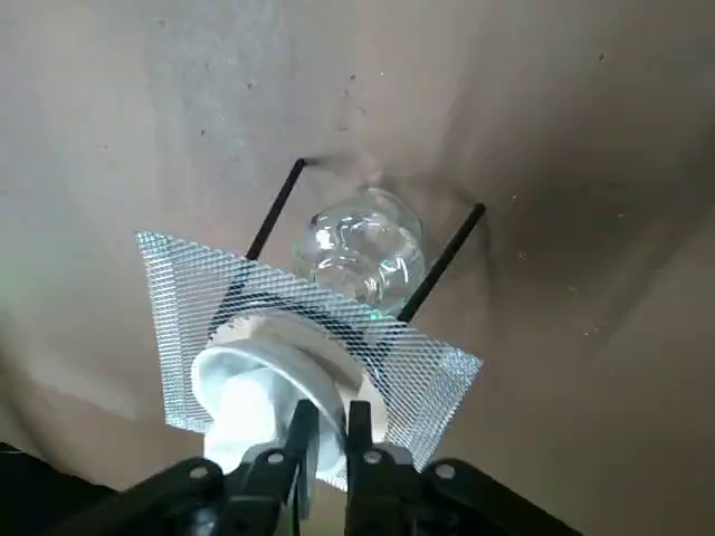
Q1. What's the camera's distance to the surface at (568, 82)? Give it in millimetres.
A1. 199

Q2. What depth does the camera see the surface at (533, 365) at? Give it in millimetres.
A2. 302

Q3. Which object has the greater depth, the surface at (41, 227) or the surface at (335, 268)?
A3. surface at (41, 227)

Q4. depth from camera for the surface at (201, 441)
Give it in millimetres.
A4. 538

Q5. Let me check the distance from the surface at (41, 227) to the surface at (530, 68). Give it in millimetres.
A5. 415

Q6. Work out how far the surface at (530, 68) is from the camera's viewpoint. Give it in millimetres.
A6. 200

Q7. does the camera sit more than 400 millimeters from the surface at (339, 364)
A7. No

